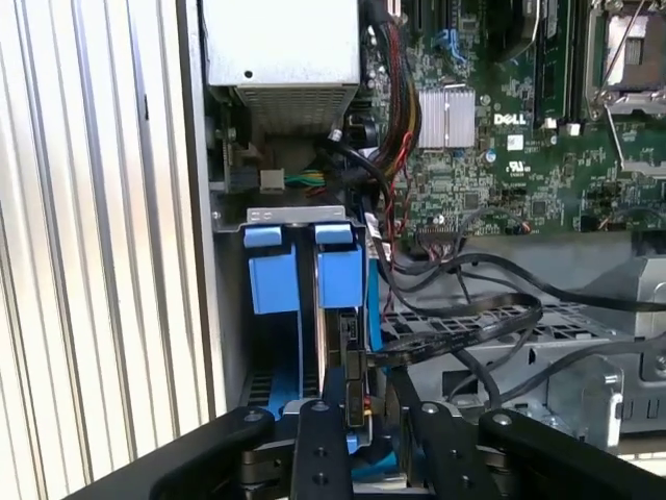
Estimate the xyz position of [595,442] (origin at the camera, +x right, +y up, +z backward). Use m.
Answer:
(0.143, -0.101, -0.221)

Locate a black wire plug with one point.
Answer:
(354, 378)

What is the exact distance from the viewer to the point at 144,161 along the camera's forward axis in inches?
12.44

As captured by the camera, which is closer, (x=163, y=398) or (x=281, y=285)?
(x=281, y=285)

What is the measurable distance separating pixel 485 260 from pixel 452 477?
296 mm

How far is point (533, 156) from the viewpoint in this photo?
33.3cm

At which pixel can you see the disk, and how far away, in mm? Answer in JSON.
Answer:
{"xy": [335, 345], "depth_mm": 201}

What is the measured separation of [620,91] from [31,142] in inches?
18.13

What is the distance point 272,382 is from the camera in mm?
269

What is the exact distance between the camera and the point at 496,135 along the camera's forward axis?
1.073 feet

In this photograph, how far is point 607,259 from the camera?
1.199 feet

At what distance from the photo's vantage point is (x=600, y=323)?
0.30 m

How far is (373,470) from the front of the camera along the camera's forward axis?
202 millimetres

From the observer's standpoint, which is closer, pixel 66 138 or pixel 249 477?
pixel 249 477

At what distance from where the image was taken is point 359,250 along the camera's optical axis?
0.19 m

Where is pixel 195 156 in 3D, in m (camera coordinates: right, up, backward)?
(-0.055, 0.040, -0.165)

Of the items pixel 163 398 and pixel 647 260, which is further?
pixel 163 398

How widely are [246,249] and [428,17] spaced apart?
0.786 feet

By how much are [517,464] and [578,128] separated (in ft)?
0.99
